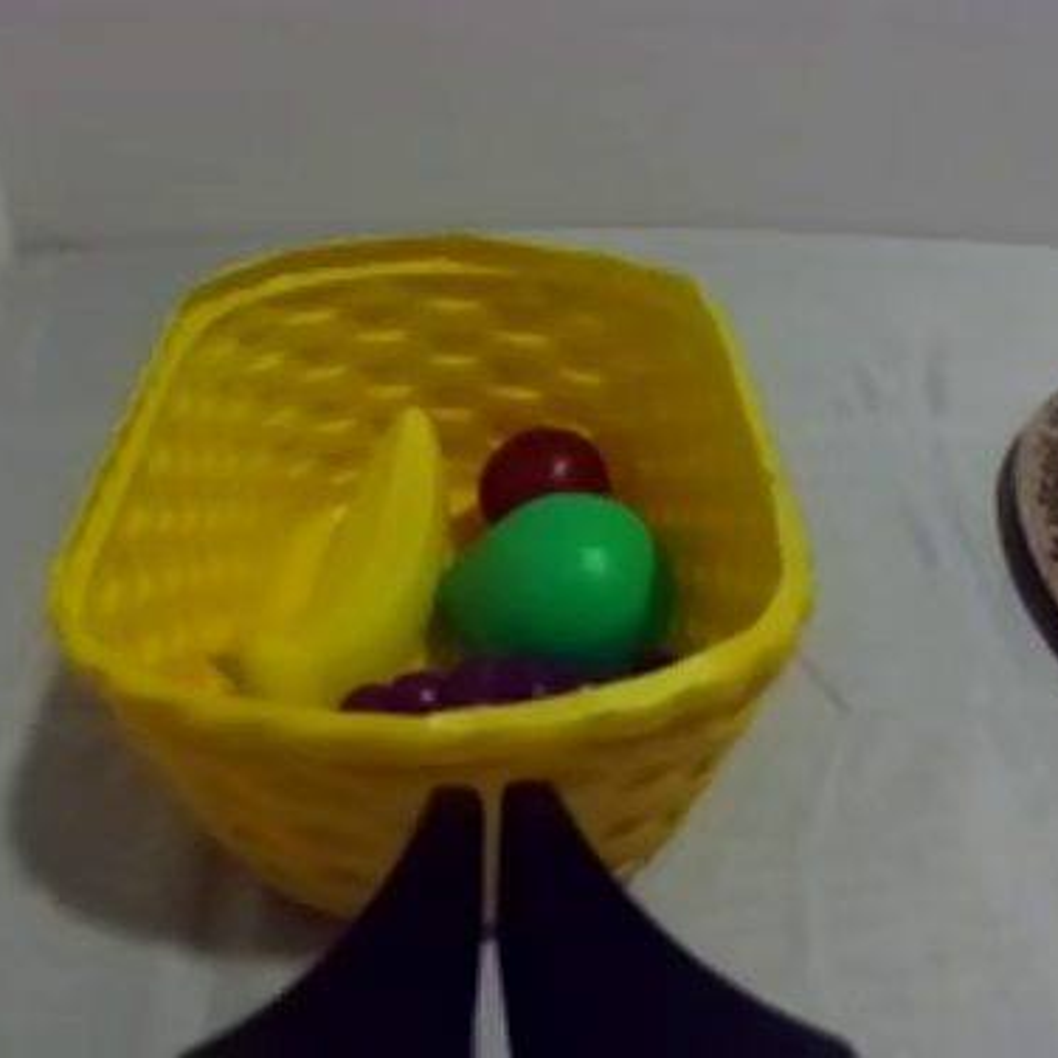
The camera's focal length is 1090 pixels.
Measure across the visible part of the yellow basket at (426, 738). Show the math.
Actual span ≈ 18.5 cm
Edges: (53, 622), (799, 511)
Span in pixels = √((799 - 53)² + (622 - 511)²) = 754 px
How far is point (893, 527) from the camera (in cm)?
41.2
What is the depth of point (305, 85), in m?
0.607
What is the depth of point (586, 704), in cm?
22.1
